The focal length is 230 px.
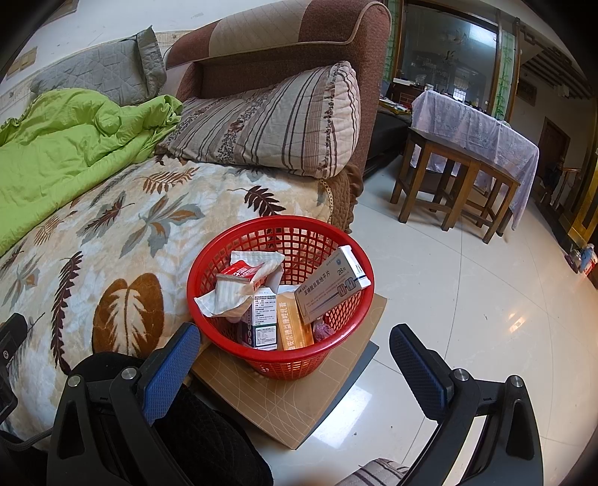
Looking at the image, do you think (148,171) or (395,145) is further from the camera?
(395,145)

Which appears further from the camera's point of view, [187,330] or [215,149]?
[215,149]

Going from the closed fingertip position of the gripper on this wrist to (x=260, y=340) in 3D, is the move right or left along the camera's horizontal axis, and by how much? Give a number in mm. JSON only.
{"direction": "left", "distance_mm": 45}

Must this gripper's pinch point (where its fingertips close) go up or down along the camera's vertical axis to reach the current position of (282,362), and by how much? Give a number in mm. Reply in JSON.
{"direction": "down", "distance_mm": 51}

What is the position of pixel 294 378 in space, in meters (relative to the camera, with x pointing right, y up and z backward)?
(-0.001, -0.180, -0.311)

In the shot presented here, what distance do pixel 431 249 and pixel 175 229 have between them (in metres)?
1.104

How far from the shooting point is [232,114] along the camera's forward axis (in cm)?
54.4

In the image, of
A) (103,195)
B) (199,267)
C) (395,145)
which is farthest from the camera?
(395,145)

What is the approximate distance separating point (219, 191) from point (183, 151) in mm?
295

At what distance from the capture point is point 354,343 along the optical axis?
37.5 cm

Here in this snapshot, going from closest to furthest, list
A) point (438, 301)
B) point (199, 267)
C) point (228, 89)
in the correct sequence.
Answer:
1. point (199, 267)
2. point (228, 89)
3. point (438, 301)

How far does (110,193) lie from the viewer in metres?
0.426

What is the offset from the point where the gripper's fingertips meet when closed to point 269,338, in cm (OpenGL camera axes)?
(-3.4, -6.7, -15.4)

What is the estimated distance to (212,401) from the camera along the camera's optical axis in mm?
491

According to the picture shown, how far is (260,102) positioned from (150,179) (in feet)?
1.161

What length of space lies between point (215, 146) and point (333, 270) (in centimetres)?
46.2

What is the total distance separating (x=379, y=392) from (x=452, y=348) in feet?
1.096

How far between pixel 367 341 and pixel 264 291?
22.0 cm

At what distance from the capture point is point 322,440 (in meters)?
0.448

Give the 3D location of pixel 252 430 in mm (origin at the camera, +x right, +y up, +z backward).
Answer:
(-107, -434, -453)

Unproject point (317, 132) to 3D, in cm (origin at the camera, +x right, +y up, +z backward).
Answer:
(4.3, 24.0, -39.0)

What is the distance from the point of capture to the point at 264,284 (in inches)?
11.77

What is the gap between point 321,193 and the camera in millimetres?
463

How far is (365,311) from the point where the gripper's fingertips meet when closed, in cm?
10.5

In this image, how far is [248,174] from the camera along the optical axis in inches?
17.84

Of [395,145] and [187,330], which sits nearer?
[187,330]

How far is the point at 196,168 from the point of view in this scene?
0.503m
